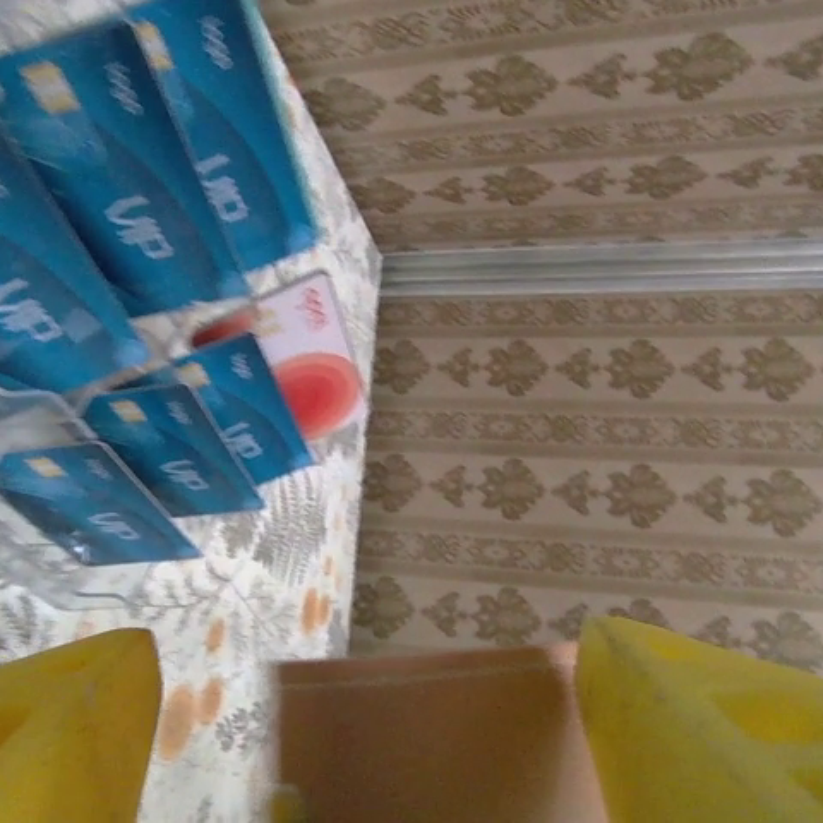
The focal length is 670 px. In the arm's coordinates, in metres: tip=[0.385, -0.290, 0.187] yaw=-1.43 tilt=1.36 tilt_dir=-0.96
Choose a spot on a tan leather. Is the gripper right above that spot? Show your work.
Tan leather: at (455, 738)
Spot straight below the gripper: (357, 656)
Offset right in the picture ≈ 0.002 m
Offset up in the picture ≈ -0.011 m
Picture right, in the arm's axes = (cos(yaw), sin(yaw)) = (cos(-1.43), sin(-1.43)) = (0.140, -0.990)
Picture up, in the arm's axes = (-sin(yaw), cos(yaw)) = (0.990, 0.140)
Move = offset right × picture right + offset up × picture up = 0.002 × (0.140, -0.990) + (-0.011) × (0.990, 0.140) = (-0.011, -0.004) m
New position = tip + move = (0.385, -0.290) + (-0.011, -0.004) = (0.374, -0.294) m
Length of the move = √((-0.011)² + (-0.004)²) = 0.012 m
Lined up (within 0.02 m)? 0.012 < 0.02, so yes
